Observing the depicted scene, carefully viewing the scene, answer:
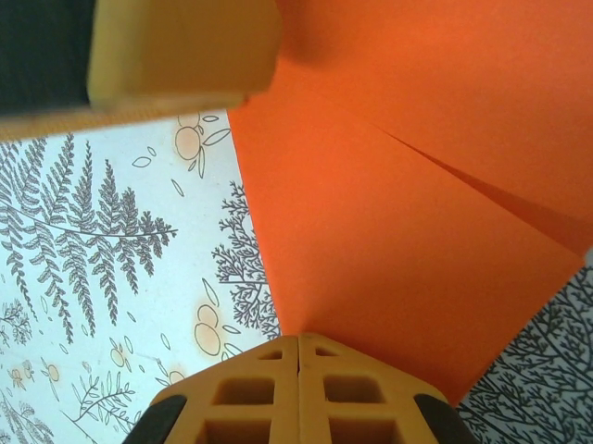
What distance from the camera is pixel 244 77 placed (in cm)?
6.1

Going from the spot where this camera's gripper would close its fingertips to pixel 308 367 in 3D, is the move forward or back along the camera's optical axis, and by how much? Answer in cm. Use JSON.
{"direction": "back", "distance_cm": 2.0}

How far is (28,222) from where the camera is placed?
0.536 ft

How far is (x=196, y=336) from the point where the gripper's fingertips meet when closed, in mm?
40

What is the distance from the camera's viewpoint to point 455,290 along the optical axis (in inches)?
2.84

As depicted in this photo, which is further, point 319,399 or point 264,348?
point 264,348

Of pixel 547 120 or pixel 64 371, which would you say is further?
pixel 64 371

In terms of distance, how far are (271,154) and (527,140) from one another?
54mm

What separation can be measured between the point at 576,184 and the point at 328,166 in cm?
4.6

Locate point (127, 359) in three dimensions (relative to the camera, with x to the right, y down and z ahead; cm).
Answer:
(-6.4, 5.2, 13.7)

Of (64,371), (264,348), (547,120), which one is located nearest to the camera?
(547,120)

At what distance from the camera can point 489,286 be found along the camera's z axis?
69mm

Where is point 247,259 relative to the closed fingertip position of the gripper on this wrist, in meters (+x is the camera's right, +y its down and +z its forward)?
(-0.014, -0.024, 0.007)

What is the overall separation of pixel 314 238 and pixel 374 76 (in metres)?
0.038

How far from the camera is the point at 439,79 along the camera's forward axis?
0.225 ft

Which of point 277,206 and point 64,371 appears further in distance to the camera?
point 64,371

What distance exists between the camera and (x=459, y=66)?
67 millimetres

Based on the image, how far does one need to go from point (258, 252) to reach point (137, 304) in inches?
2.36

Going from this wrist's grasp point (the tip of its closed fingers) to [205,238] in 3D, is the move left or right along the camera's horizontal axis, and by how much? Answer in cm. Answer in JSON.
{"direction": "left", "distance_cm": 2.8}

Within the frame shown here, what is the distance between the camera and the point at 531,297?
0.216 ft

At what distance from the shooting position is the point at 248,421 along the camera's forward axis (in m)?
0.059

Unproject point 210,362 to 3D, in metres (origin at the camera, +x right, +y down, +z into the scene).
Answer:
(-0.027, 0.044, 0.114)

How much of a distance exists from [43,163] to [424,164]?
0.152 m

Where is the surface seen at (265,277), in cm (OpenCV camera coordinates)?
(-0.9, 1.5, 9.8)

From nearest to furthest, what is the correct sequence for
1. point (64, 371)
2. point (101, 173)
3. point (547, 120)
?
point (547, 120)
point (101, 173)
point (64, 371)

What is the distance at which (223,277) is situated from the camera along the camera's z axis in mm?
106

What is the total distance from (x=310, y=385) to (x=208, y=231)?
56 mm
